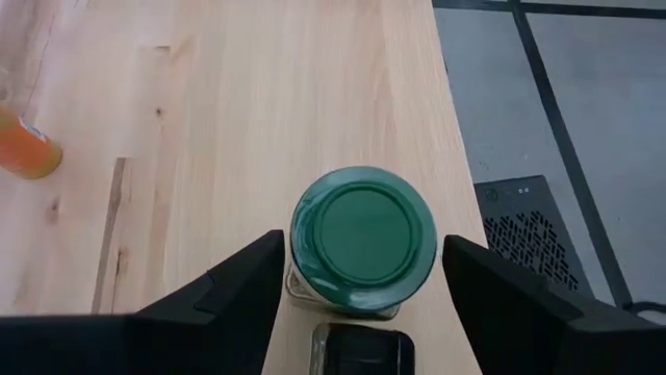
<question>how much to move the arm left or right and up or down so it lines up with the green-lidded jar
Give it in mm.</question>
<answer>left: 1 mm and up: 7 mm</answer>
